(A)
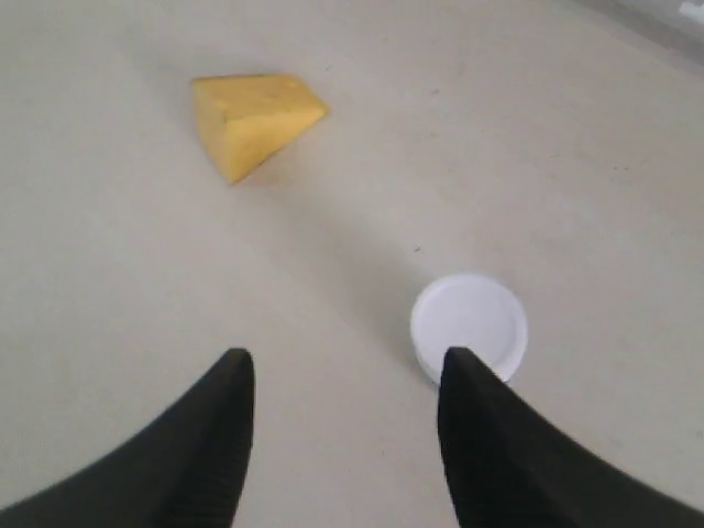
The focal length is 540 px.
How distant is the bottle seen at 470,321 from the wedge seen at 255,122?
6.6 inches

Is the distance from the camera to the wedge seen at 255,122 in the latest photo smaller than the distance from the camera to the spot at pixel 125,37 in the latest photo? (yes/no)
yes

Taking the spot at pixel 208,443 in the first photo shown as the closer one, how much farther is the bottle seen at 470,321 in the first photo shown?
4.0 inches

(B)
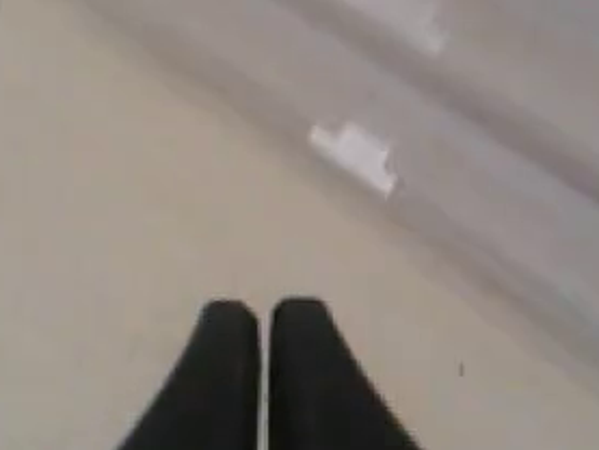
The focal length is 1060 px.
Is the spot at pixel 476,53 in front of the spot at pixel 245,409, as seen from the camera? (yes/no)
no

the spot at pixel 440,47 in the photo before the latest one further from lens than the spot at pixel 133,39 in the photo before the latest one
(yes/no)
no

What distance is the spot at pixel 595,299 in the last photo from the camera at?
13.0 inches

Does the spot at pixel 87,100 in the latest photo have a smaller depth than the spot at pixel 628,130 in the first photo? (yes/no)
no

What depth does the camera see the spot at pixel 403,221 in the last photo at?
13.8 inches

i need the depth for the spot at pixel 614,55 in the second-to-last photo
11.6 inches

